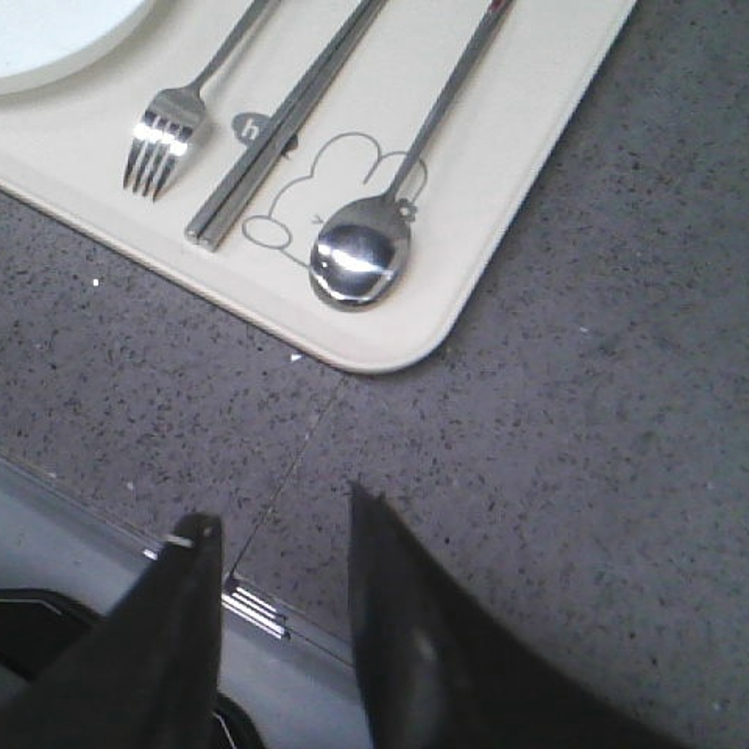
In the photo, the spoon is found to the right of the gripper.
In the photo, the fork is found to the left of the gripper.
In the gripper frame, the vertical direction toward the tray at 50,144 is up.
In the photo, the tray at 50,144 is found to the left of the gripper.
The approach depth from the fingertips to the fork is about 24 centimeters.
